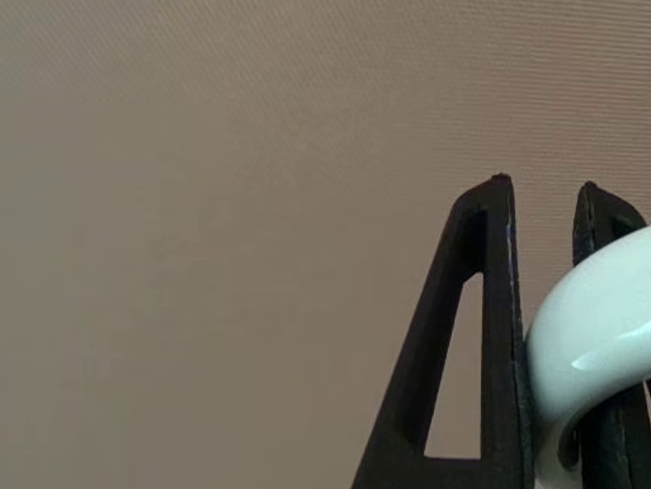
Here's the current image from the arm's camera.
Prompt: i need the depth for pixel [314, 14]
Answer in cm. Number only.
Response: 21.8

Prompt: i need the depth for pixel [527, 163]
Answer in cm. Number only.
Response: 24.6

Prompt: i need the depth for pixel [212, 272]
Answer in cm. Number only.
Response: 26.5

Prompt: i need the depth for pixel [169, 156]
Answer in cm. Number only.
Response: 24.0

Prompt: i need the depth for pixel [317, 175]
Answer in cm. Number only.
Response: 24.6

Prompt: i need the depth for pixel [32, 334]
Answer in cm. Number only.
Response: 27.2

